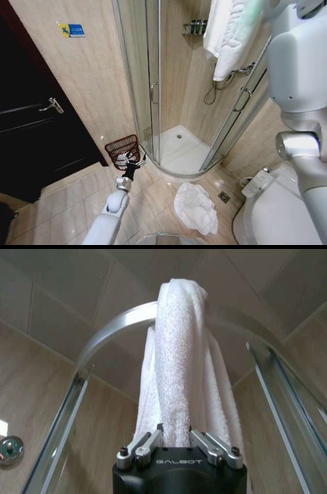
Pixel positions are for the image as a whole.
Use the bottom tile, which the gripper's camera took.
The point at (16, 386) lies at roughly 747 mm from the camera.
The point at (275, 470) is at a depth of 764 mm.
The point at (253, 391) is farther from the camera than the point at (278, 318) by 155 mm.
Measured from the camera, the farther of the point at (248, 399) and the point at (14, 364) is the point at (248, 399).
